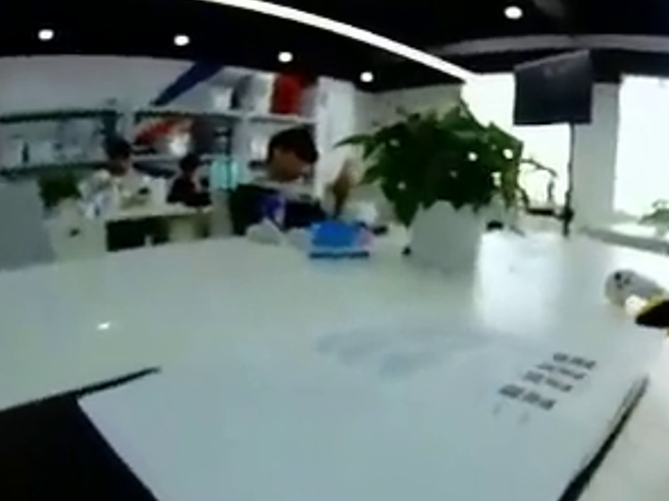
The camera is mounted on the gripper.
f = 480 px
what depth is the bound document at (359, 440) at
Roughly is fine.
27 cm
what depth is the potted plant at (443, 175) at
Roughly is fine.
83 cm
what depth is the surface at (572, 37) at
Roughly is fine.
471 cm
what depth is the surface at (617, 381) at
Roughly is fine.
33 cm
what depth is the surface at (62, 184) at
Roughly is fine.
294 cm
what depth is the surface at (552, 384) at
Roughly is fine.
33 cm
